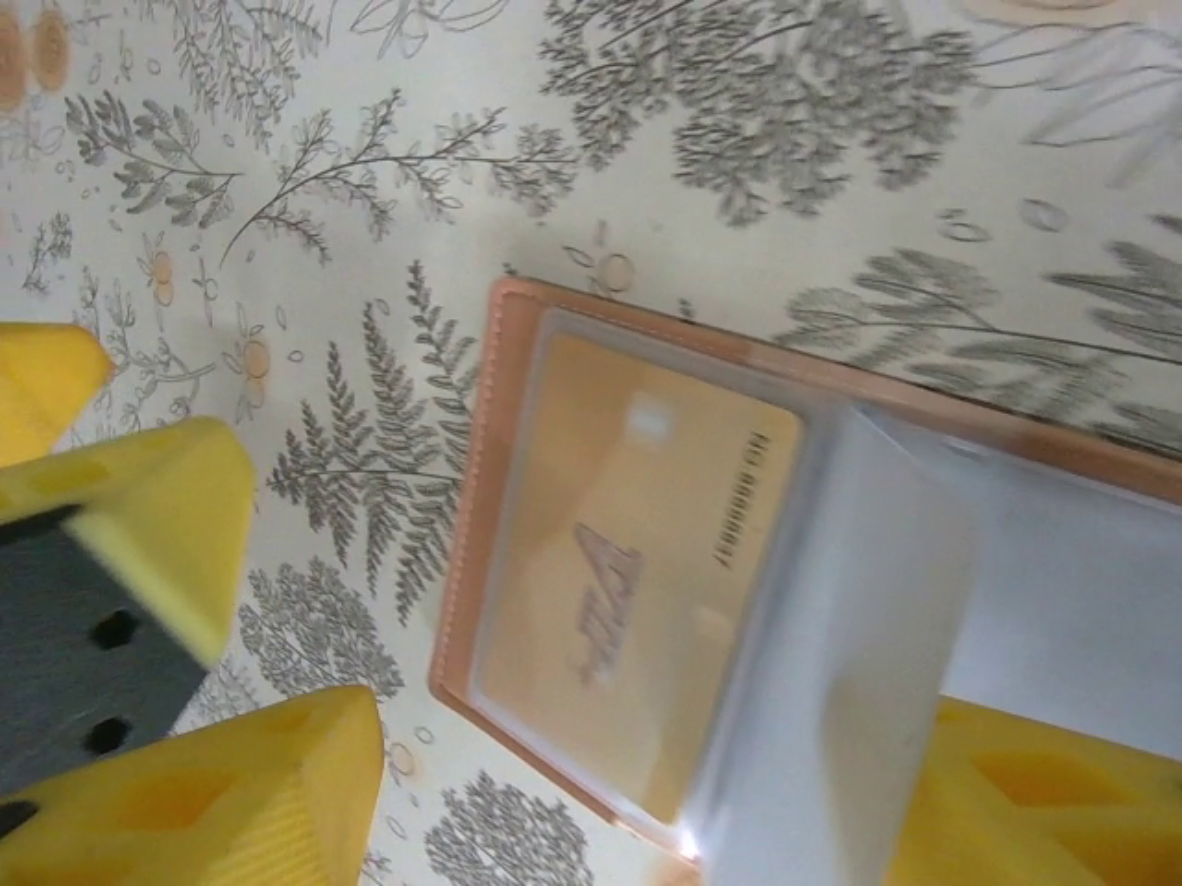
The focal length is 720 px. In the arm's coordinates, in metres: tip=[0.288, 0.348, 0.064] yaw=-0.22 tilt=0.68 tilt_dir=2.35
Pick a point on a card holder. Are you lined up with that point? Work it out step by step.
Card holder: pixel (715, 554)
Where the gripper would land if lowered vertically: (743, 619)
Error right in the picture ~ -0.006 m
Error up in the picture ~ 0.011 m
Picture right, in the arm's axes = (cos(yaw), sin(yaw)) = (cos(-0.22), sin(-0.22)) = (0.976, -0.218)
Picture up, in the arm's axes = (-sin(yaw), cos(yaw)) = (0.218, 0.976)
Move = error right * picture right + error up * picture up = -0.006 * (0.976, -0.218) + 0.011 * (0.218, 0.976) = (-0.003, 0.012) m
New position = tip + move = (0.288, 0.348) + (-0.003, 0.012) = (0.285, 0.360) m
Distance to move = sqrt((-0.003)**2 + 0.012**2) = 0.012 m
Lined up (within 0.02 m)? 0.012 < 0.02, so yes
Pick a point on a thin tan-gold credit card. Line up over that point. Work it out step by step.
Thin tan-gold credit card: pixel (651, 480)
Where the gripper would land if lowered vertically: (743, 619)
Error right in the picture ~ -0.018 m
Error up in the picture ~ 0.025 m
Picture right, in the arm's axes = (cos(yaw), sin(yaw)) = (cos(-0.22), sin(-0.22)) = (0.976, -0.218)
Picture up, in the arm's axes = (-sin(yaw), cos(yaw)) = (0.218, 0.976)
Move = error right * picture right + error up * picture up = -0.018 * (0.976, -0.218) + 0.025 * (0.218, 0.976) = (-0.012, 0.028) m
New position = tip + move = (0.288, 0.348) + (-0.012, 0.028) = (0.276, 0.376) m
Distance to move = sqrt((-0.012)**2 + 0.028**2) = 0.030 m
Lined up before moving (within 0.02 m)? 0.030 >= 0.02, so no
